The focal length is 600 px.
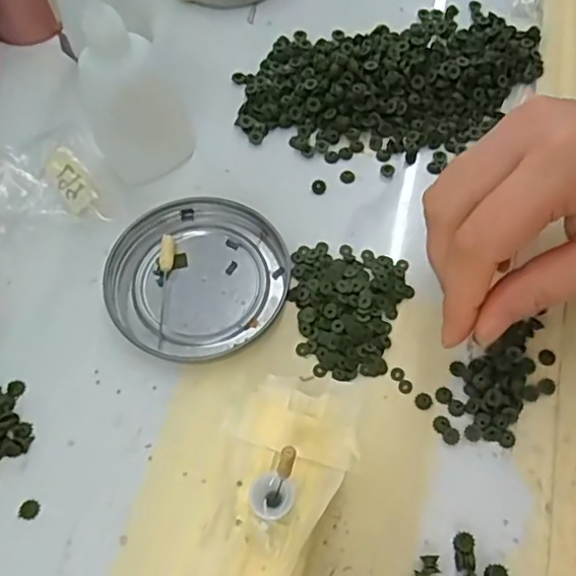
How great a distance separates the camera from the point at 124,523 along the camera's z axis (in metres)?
0.234

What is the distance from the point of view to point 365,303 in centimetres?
26.2

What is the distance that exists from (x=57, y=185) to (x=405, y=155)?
0.169m

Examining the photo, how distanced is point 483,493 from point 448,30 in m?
0.253

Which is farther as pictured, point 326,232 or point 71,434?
point 326,232

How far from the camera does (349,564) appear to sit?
0.222 meters

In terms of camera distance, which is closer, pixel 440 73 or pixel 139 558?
pixel 139 558

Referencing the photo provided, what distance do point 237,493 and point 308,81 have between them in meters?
0.212

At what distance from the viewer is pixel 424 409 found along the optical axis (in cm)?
24.7

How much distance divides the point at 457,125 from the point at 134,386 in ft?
0.671

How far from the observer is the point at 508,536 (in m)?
0.223

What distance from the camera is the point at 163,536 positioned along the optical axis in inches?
9.07

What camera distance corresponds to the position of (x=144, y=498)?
23.8 cm

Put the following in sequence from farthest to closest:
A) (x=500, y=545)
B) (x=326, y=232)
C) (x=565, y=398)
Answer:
1. (x=326, y=232)
2. (x=565, y=398)
3. (x=500, y=545)

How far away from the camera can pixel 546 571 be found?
216mm

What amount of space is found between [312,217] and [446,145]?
0.082 m

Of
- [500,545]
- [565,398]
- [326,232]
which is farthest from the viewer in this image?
[326,232]

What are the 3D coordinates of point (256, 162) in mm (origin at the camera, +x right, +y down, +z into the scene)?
(-15, -63, 308)

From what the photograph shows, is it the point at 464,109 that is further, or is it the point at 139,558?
the point at 464,109

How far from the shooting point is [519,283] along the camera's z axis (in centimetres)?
21.4

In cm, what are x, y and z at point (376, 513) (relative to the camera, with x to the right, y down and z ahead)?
(3.5, 8.9, 23.0)

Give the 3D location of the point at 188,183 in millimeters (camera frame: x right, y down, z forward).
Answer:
(-48, -51, 306)

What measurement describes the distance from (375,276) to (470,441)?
0.084 m
